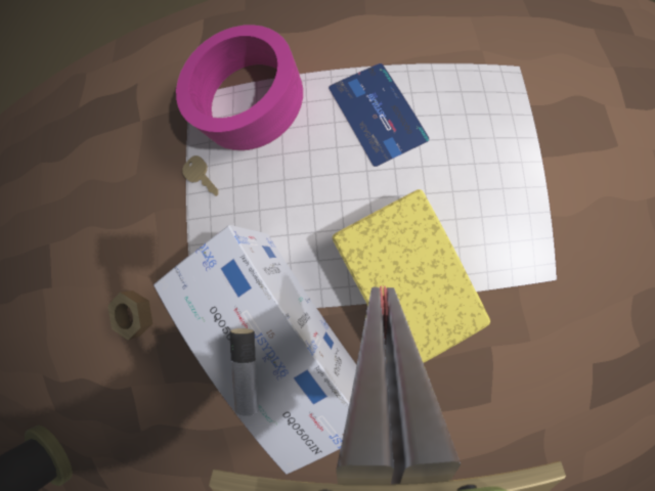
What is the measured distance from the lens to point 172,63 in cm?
29.5

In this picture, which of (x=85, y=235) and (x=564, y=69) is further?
(x=85, y=235)

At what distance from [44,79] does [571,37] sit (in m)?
1.964

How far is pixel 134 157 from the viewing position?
295 millimetres

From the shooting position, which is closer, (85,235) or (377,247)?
(377,247)

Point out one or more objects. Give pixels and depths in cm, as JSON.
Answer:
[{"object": "card", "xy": [379, 115], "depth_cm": 26.6}, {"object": "battery", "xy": [244, 371], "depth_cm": 17.4}, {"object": "box", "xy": [284, 342], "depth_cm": 18.6}, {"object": "key", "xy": [199, 173], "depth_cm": 28.0}, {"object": "sponge", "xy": [416, 271], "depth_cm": 22.3}]

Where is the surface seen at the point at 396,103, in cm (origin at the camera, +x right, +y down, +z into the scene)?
(5.7, -12.1, 26.5)

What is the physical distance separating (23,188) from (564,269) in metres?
0.631

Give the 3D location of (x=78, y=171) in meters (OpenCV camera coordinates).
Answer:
(-0.285, -0.082, 0.305)

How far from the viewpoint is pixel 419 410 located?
0.079 metres

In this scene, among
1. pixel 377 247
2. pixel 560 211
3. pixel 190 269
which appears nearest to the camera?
pixel 190 269

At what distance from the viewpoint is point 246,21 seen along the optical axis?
0.944ft

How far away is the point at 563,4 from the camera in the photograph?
0.249 metres

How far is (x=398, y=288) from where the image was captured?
0.224 meters

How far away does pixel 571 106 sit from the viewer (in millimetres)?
248

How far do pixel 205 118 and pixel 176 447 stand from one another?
1.024 ft

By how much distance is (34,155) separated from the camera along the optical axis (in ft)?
1.045

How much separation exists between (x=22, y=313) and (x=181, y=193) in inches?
12.11
